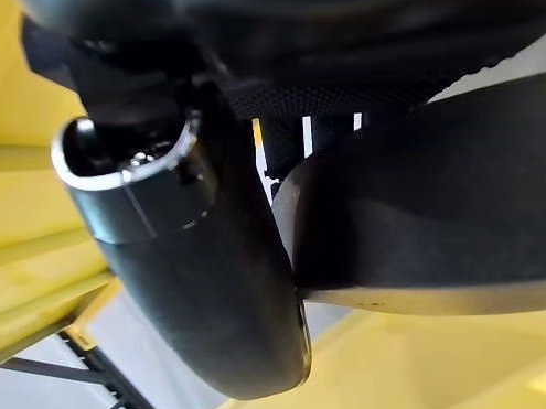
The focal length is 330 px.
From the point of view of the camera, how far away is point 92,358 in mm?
768

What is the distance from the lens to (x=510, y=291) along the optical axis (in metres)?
0.059

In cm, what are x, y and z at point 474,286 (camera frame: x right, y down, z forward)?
(3.9, 1.6, 6.0)

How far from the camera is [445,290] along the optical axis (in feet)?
0.208

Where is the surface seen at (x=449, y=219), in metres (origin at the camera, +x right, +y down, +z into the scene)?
(0.035, 0.003, 0.064)

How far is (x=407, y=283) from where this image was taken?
0.067 meters

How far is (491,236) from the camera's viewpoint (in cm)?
6.0

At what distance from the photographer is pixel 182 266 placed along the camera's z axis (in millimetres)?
72

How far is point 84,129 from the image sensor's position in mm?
69

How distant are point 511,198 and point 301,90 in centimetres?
4.4

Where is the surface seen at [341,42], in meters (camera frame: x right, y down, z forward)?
(0.011, -0.025, 0.055)

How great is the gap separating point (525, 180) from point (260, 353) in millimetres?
70

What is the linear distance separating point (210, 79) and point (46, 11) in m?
0.024

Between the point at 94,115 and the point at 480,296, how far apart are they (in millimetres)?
81

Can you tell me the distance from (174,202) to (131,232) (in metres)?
0.011

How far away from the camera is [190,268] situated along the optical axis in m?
0.073

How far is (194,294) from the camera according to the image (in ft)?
0.250

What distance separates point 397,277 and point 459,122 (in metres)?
0.033
